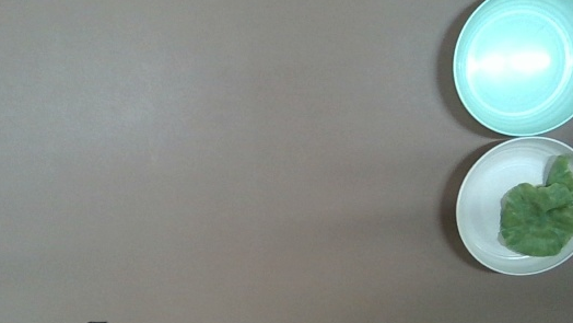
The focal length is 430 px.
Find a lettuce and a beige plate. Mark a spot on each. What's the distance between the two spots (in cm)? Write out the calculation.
Lettuce: pixel (538, 218), depth ≈ 60.3 cm
Beige plate: pixel (479, 207), depth ≈ 61.1 cm
Gap in the image plane ≈ 8.3 cm
Depth gap = 61.1 − 60.3 = 0.8 cm
Straight-line distance = √(gap in the image plane² + depth gap²) = √(8.3² + 0.8²) = 8.3 cm
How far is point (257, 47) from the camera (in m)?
0.587
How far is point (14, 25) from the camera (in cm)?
58.7
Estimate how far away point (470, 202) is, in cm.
60.9
